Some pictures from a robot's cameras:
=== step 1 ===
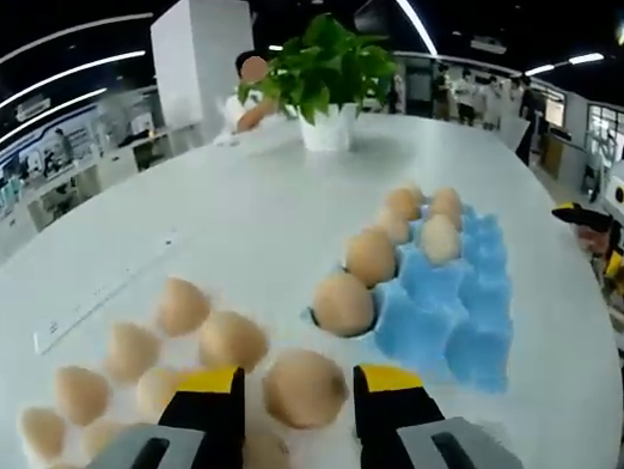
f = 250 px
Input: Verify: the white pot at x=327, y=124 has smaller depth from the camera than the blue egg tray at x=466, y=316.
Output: No.
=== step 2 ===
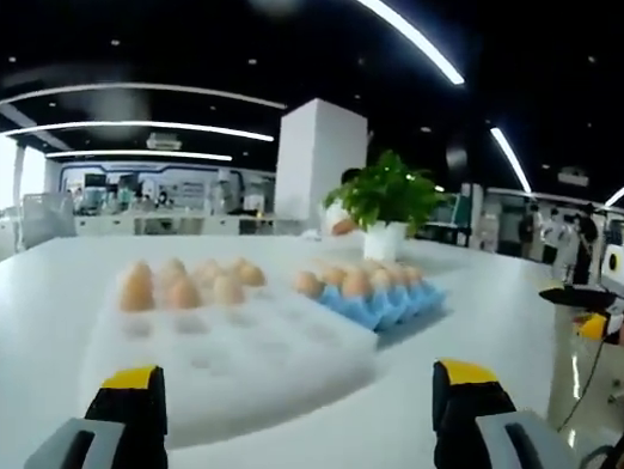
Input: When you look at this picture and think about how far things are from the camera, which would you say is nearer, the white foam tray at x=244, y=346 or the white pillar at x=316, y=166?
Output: Pretty sure it's the white foam tray.
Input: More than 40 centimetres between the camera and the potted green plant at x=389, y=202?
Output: Yes.
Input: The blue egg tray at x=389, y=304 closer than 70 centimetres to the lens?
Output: Yes.
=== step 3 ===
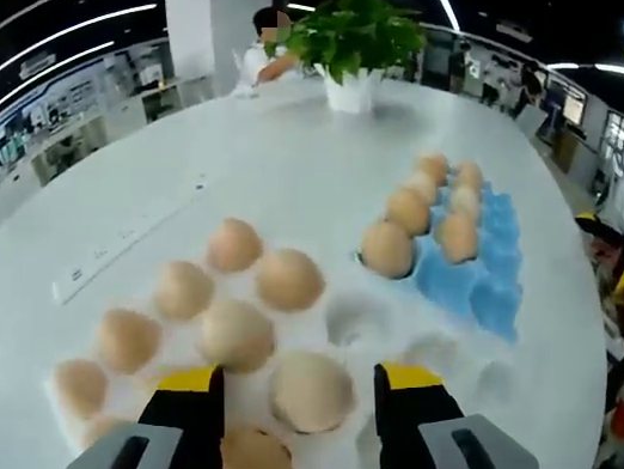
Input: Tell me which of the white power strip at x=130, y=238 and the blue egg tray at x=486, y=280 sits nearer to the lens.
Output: That's the blue egg tray.
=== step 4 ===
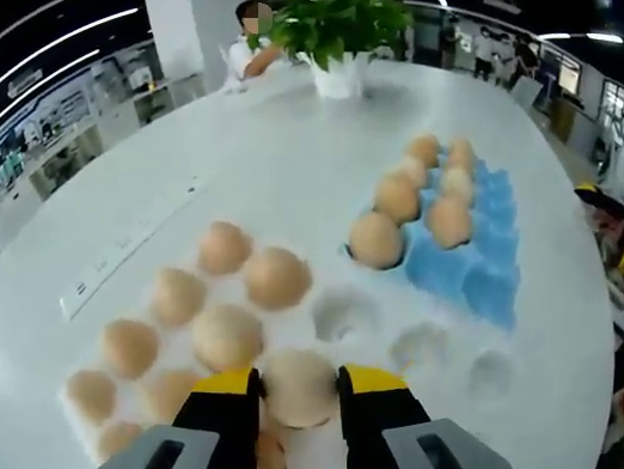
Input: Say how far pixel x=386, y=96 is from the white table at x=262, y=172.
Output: Roughly 48 centimetres in a straight line.
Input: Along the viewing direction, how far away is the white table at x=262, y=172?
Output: Close to 33 centimetres.
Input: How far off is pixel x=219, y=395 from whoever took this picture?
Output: It's 8 centimetres away.
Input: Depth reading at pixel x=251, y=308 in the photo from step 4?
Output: Its depth is about 15 centimetres.
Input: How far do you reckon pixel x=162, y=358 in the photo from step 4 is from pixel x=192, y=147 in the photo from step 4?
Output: Somewhere around 43 centimetres.
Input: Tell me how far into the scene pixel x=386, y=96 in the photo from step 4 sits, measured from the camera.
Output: Close to 60 centimetres.
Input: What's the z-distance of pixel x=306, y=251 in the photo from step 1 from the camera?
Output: I'd estimate 28 centimetres.
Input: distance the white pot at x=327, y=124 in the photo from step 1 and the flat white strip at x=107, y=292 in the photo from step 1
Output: Somewhere around 57 centimetres.
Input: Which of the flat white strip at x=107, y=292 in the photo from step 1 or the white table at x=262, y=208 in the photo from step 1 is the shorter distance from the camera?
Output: Should be the flat white strip.
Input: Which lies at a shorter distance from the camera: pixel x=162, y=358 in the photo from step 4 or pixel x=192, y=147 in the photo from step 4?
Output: Going with pixel x=162, y=358 in the photo from step 4.
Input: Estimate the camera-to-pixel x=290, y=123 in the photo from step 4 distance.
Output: That's 46 centimetres.
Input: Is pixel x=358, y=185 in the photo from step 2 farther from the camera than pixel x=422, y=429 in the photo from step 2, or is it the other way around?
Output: My answer is pixel x=358, y=185 in the photo from step 2.
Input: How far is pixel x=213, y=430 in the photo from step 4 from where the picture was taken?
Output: About 6 centimetres.
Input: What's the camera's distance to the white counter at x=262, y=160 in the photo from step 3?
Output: I'd say 38 centimetres.
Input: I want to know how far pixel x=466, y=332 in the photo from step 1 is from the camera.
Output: Around 14 centimetres.
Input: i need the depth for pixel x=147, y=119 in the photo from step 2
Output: I'd say 371 centimetres.
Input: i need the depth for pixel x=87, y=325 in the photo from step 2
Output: Its depth is about 19 centimetres.
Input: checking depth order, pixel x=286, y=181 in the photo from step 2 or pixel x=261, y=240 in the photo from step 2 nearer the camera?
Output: Pixel x=261, y=240 in the photo from step 2.
